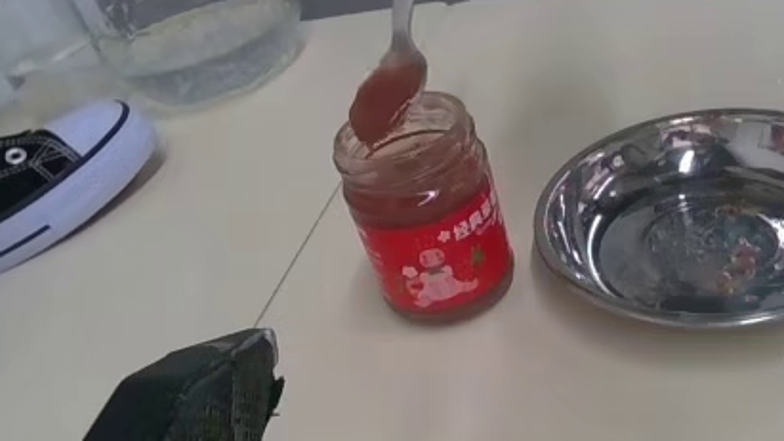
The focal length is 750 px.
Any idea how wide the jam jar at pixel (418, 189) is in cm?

Roughly 6 cm.

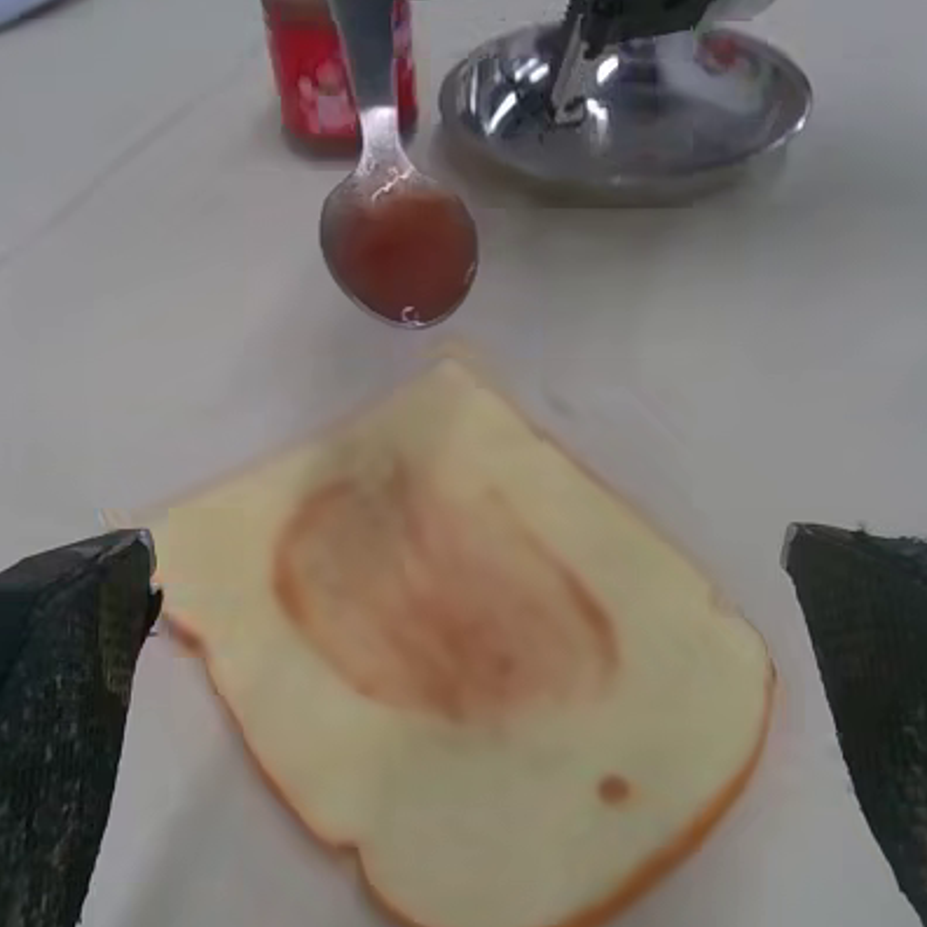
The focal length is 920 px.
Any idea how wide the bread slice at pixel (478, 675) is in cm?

Roughly 14 cm.

